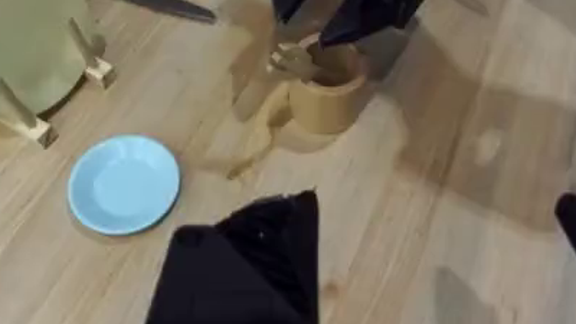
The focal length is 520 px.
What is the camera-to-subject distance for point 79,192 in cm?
38.7

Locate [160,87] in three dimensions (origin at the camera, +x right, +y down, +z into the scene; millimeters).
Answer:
(-104, -62, 440)

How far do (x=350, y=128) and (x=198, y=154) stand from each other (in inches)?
4.85

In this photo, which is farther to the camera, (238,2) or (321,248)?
(238,2)

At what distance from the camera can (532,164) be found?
412 mm

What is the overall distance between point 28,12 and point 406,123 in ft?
0.95

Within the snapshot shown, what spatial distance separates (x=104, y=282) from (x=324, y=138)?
193mm

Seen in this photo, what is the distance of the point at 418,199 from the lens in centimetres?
39.7

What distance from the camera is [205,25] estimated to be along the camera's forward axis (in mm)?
471

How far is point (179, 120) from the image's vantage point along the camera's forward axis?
0.43m

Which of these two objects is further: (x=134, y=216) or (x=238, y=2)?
(x=238, y=2)

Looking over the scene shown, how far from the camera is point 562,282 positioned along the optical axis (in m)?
0.37

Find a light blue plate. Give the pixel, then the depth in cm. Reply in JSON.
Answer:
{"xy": [123, 183], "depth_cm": 39.7}

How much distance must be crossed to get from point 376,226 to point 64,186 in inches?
9.20

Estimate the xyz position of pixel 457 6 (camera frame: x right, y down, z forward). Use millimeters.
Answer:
(159, -146, 485)

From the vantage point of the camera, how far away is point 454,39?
46.7 cm

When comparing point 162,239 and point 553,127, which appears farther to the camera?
point 553,127

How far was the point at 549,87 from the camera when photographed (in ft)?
1.46
